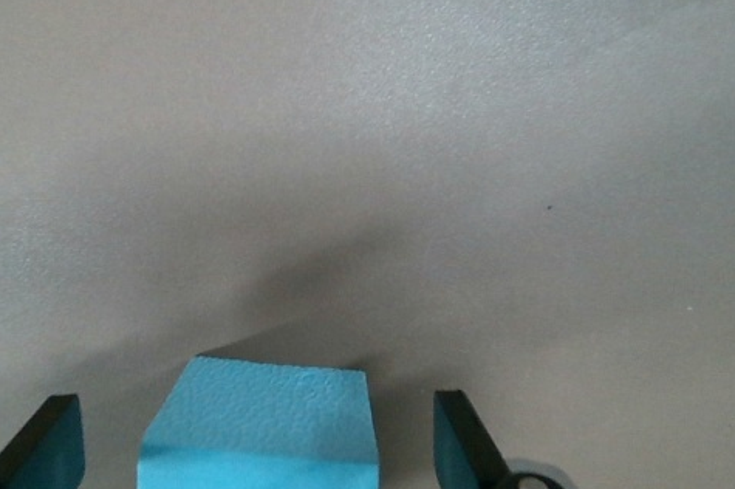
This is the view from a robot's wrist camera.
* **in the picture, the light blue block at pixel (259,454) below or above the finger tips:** below
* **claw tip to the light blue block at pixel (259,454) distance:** 3 cm
